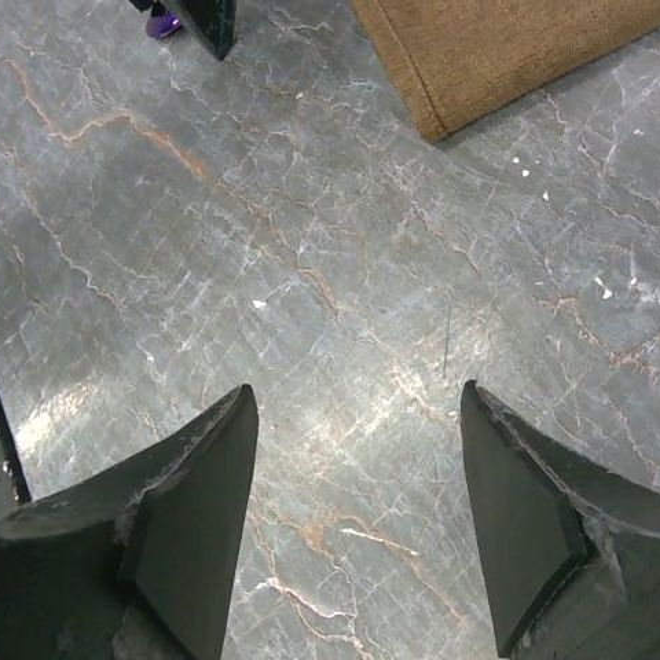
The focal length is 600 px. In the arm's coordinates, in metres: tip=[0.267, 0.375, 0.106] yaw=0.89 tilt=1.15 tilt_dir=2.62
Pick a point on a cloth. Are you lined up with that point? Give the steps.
Cloth: pixel (470, 51)
Where the gripper would land if it went straight down: (440, 427)
Error right in the image ≈ 0.024 m
Error up in the image ≈ 0.147 m
Image right, in the arm's axes = (cos(yaw), sin(yaw)) = (cos(0.89), sin(0.89)) = (0.629, 0.777)
Image up, in the arm's axes = (-sin(yaw), cos(yaw)) = (-0.777, 0.629)
Move = error right × image right + error up × image up = 0.024 × (0.629, 0.777) + 0.147 × (-0.777, 0.629) = (-0.099, 0.111) m
New position = tip + move = (0.267, 0.375) + (-0.099, 0.111) = (0.168, 0.486) m
Distance to move = √((-0.099)² + 0.111²) = 0.149 m
Lined up (within 0.02 m)? 0.149 ≥ 0.02, so no
